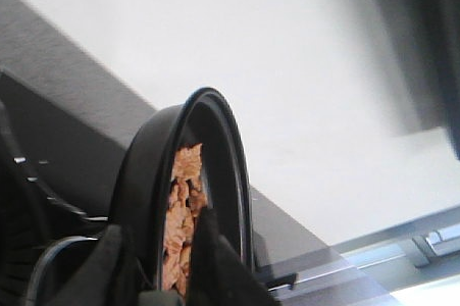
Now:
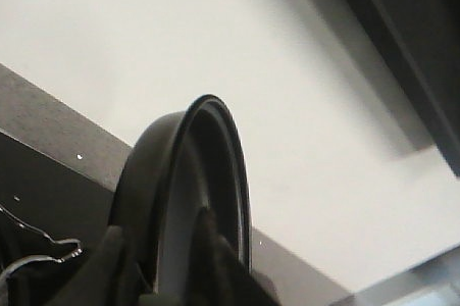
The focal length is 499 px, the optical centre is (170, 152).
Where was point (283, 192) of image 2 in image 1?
[287, 153]
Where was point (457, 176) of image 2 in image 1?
[458, 159]
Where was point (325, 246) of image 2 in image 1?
[315, 204]
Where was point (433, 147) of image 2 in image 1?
[441, 128]
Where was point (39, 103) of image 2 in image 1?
[62, 49]
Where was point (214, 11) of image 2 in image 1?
out of view
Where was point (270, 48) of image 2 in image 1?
[312, 18]
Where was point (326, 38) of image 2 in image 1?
[371, 15]
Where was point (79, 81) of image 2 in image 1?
[106, 28]
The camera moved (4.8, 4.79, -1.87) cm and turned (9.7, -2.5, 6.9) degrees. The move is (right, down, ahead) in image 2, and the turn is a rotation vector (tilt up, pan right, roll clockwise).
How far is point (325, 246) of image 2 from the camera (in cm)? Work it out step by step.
Match in image 1: (315, 204)
Lens distortion: small
With the camera's turn undone = (315, 204) rotated by (-9.7, 2.5, -6.9) degrees = (354, 273)
Shift in x = 354 - 325 = 29 px
Pixels from centre = 354 - 170 = 184 px
Depth = (focal length · move right - pixels from centre · move ahead) / shift = (499 · 4.8 - 184 · (-1.87)) / 29 = (2395.2 - (-344.08)) / 29 = 2739.28 / 29 = 94.5 cm
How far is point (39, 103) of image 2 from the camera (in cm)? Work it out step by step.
Match in image 1: (62, 49)
Lens distortion: small
With the camera's turn undone = (62, 49) rotated by (-9.7, 2.5, -6.9) degrees = (80, 147)
Shift in y = 147 - 103 = 44 px
Pixels from centre = 147 - 152 = -5 px
Depth = (focal length · move down - pixels from centre · move ahead) / shift = (499 · 4.79 - (-5) · (-1.87)) / 44 = (2390.21 - 9.35) / 44 = 2380.86 / 44 = 54.1 cm
